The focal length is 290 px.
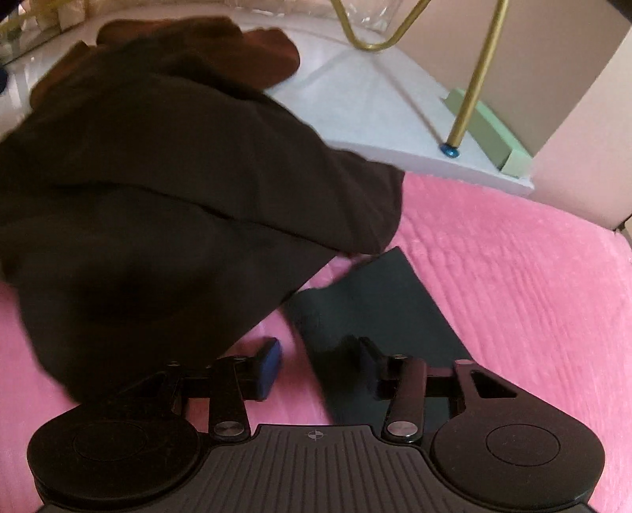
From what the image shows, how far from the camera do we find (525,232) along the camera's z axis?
0.252 metres

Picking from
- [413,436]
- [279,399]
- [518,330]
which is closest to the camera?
[413,436]

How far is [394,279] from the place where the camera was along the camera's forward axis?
17.4 cm

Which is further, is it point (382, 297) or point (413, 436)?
point (382, 297)

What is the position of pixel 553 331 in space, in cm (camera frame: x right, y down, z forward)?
(21.0, 5.3, 18.7)

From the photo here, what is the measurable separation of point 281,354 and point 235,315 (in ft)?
0.095

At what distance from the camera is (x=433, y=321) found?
0.539 feet

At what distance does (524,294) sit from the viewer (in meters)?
0.198

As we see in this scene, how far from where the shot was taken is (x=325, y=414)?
0.127 meters

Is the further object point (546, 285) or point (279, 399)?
point (546, 285)

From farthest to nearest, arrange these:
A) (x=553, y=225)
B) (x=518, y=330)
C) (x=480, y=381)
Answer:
1. (x=553, y=225)
2. (x=518, y=330)
3. (x=480, y=381)

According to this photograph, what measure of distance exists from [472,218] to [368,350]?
18.4cm

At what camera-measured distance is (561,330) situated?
0.191 m

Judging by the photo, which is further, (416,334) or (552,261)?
(552,261)

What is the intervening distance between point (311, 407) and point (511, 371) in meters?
0.138

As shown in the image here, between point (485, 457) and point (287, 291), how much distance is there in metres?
0.124

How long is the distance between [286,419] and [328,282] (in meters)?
0.078

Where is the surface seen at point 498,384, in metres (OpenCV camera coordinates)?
(0.056, 0.035, 0.071)

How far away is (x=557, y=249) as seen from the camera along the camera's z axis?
261 mm

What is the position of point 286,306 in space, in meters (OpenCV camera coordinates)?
(-0.013, 0.019, 0.153)

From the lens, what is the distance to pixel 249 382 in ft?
0.291

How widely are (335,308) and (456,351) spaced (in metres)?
0.078

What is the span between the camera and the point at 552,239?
0.269 m
